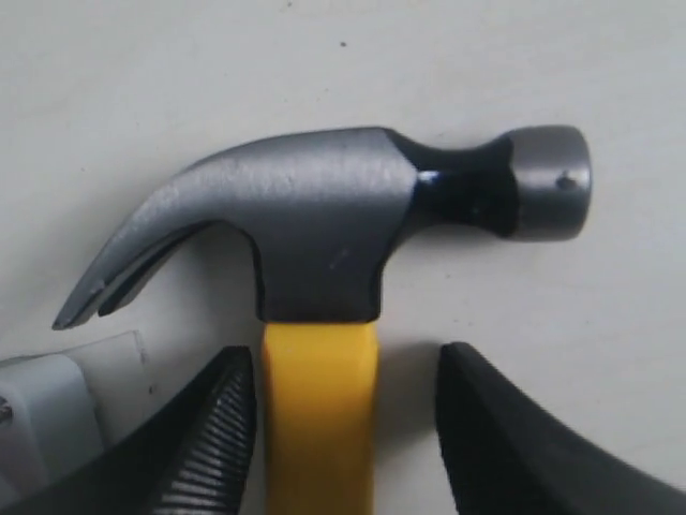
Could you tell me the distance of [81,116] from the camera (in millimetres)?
126

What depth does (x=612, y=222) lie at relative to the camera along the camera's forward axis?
0.373 feet

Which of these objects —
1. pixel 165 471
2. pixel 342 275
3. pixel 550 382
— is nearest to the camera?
pixel 165 471

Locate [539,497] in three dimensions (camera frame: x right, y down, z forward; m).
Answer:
(0.025, 0.032, 0.066)

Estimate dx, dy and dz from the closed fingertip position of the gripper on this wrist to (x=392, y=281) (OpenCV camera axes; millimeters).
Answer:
(10, -24, 1)

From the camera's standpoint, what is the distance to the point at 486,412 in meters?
0.088

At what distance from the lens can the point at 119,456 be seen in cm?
7.5

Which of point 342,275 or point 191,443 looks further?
point 342,275

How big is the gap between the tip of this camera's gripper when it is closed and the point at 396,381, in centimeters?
1.2

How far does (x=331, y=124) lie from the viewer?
119mm

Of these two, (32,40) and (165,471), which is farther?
(32,40)

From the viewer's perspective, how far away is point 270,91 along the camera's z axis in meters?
0.120

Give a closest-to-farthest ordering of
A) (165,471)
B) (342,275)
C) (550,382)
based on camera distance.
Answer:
(165,471) < (342,275) < (550,382)

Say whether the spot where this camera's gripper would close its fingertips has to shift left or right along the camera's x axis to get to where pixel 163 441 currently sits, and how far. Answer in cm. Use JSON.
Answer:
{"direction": "left", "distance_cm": 2.8}

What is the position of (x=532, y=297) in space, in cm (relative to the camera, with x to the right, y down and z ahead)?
(4.2, 1.3, 11.7)

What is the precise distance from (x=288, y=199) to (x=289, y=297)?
0.77 inches

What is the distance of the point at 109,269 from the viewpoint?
10.4 cm

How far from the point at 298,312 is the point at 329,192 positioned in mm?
25

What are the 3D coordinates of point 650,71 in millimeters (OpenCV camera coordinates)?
(63, -34, 110)

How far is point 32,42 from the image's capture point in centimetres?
12.5

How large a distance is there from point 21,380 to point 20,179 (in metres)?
0.048

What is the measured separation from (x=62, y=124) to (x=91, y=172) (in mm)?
13

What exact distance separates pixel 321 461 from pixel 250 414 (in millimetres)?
20

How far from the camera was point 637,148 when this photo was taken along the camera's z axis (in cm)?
11.2

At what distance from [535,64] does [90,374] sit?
126 millimetres

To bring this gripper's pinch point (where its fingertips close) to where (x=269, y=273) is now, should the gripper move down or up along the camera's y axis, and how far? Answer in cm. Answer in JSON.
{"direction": "up", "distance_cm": 2.7}
